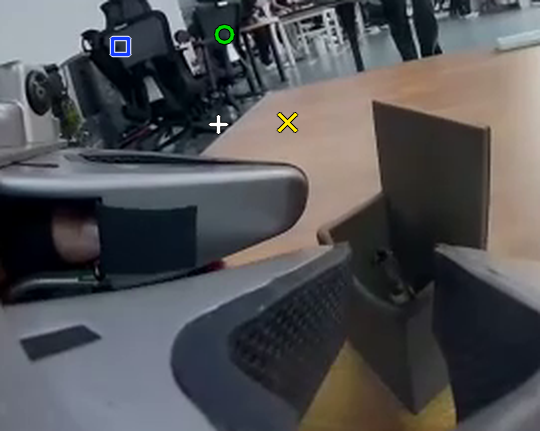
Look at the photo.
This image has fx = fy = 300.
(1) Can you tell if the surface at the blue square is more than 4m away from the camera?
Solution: No.
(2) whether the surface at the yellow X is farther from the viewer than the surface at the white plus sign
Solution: No.
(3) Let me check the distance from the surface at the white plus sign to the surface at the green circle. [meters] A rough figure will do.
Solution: About 0.7m.
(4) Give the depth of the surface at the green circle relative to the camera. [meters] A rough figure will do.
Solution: About 2.3m.
